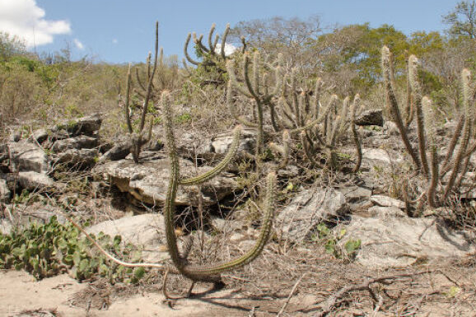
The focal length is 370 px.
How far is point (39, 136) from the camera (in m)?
5.91
